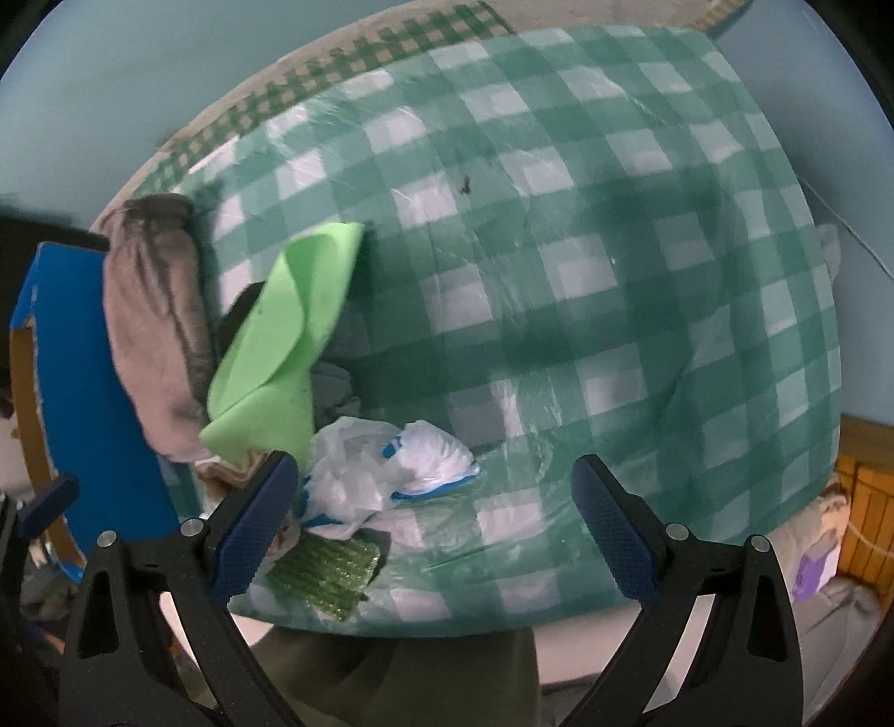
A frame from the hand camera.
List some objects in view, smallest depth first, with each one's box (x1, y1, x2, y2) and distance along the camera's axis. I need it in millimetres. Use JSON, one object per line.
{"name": "white plastic bag", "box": [301, 417, 479, 540], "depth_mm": 129}
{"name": "green glitter fabric", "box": [269, 533, 381, 621], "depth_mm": 181}
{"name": "gray cloth", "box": [100, 194, 214, 462], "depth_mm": 181}

